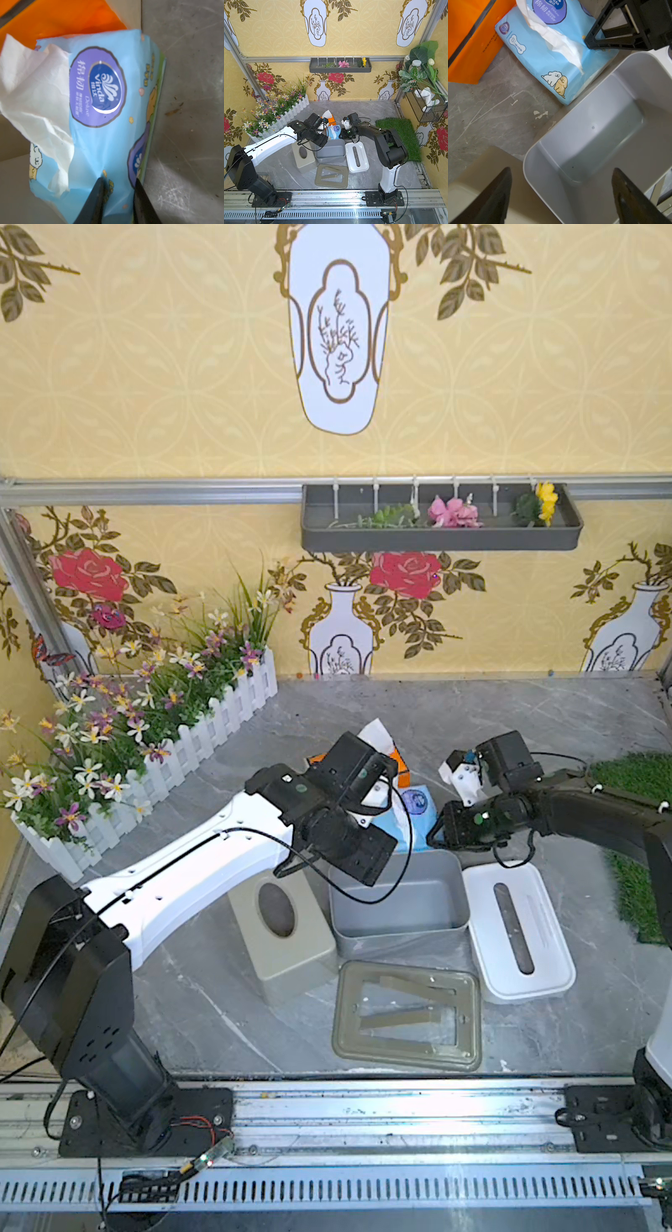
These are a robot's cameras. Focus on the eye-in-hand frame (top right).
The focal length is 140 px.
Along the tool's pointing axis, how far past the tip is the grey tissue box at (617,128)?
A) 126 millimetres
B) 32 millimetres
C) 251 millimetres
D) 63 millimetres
A) 126 millimetres
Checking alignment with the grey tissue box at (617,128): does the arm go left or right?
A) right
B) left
A) right
